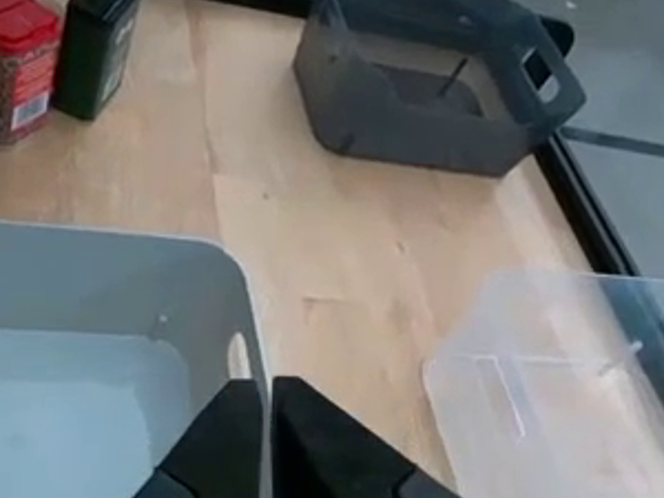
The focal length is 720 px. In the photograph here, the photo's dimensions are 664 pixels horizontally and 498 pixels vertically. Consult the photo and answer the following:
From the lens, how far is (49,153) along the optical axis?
434 millimetres

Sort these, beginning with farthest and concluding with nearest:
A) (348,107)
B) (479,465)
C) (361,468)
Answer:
(348,107) > (479,465) > (361,468)

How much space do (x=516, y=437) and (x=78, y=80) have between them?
328 mm

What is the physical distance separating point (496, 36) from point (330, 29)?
0.621ft

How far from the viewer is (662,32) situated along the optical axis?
3332 millimetres

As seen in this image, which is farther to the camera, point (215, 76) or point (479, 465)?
point (215, 76)

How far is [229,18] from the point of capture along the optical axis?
0.612 meters

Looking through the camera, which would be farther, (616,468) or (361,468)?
(616,468)

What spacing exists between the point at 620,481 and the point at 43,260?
1.196 ft

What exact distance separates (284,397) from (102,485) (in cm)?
26.4

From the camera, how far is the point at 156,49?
54.4cm

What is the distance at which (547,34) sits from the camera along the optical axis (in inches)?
24.60

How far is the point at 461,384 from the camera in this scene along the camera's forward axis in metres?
0.417

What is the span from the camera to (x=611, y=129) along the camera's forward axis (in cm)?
259.9

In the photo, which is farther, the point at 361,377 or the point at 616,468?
the point at 616,468

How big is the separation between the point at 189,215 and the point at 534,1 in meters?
2.890

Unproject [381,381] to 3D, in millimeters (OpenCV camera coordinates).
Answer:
(27, 79, 433)

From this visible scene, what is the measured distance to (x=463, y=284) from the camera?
0.518m

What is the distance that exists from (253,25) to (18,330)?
370mm

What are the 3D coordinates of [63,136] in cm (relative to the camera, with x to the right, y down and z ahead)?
(-17.5, -7.4, 44.8)

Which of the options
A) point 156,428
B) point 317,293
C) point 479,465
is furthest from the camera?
point 317,293

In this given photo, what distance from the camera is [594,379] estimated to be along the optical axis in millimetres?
510

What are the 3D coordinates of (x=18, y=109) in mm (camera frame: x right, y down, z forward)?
(-187, -84, 405)
